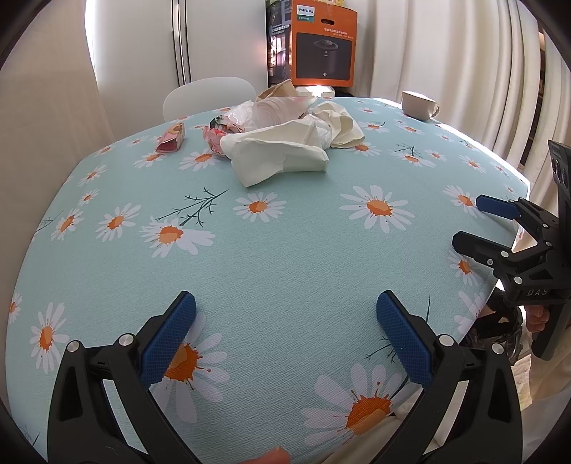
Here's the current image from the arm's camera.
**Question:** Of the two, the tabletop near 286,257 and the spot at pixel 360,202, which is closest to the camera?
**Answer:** The tabletop near 286,257

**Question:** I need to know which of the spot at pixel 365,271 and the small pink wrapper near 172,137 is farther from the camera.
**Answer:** The small pink wrapper near 172,137

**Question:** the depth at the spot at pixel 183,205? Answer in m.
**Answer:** 0.186 meters

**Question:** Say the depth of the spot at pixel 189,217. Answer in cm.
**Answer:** 17.3 centimeters

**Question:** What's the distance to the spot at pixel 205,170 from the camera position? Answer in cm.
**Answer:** 23.0 centimeters

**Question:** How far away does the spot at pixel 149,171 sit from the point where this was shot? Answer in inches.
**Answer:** 9.5 inches

